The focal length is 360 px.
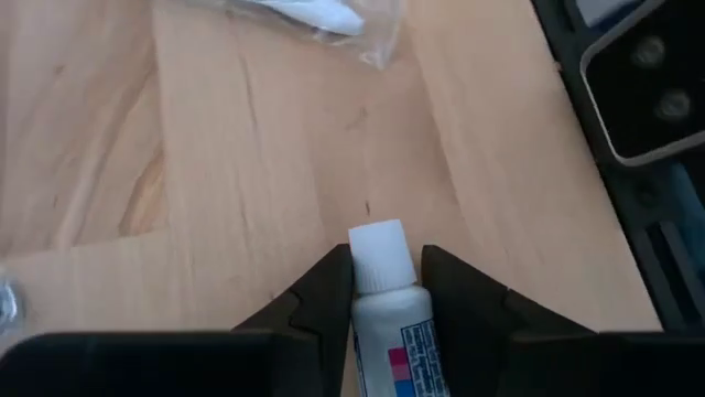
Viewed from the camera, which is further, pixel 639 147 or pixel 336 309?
pixel 639 147

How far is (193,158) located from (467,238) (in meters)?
0.087

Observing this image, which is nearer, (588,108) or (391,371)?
(391,371)

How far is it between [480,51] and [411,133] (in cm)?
4.3

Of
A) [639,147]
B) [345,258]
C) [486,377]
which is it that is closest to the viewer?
[486,377]

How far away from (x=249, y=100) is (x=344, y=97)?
3.1 centimetres

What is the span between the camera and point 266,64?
0.118m

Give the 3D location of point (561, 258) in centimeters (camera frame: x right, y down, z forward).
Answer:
(6.4, 1.8, 11.0)

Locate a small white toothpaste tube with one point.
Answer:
[391,332]

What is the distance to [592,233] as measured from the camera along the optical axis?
113mm

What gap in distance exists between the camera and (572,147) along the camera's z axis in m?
0.120

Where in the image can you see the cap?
(377, 245)

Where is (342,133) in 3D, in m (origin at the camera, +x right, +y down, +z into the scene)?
(-0.004, -0.022, 0.114)

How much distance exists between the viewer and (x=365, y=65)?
0.121m

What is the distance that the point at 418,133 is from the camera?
0.383 feet

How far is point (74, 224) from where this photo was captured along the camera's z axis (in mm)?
100

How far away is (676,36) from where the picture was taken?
0.347 ft

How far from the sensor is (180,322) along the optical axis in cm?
9.6

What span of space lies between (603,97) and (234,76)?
0.127 meters
